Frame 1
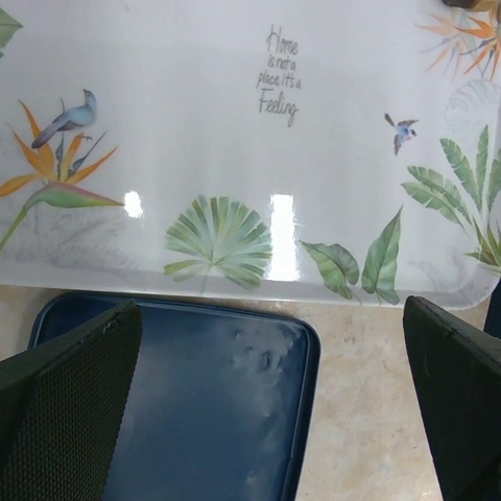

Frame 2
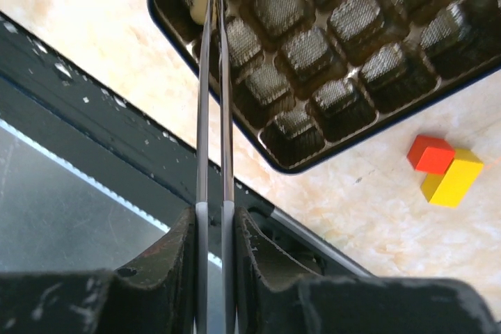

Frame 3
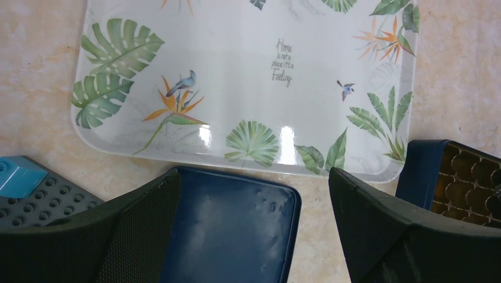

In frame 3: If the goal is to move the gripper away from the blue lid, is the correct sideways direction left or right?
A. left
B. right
B. right
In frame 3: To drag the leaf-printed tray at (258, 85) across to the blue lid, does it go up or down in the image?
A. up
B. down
B. down
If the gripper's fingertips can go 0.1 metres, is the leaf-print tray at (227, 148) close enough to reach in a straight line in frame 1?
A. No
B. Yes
A. No
